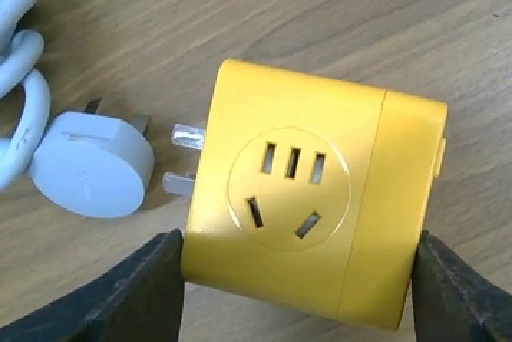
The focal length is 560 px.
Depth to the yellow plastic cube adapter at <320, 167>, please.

The camera is 5.4 in from the yellow plastic cube adapter at <320, 167>.

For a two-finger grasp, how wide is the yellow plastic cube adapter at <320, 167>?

Around 2.2 in, I'd say.

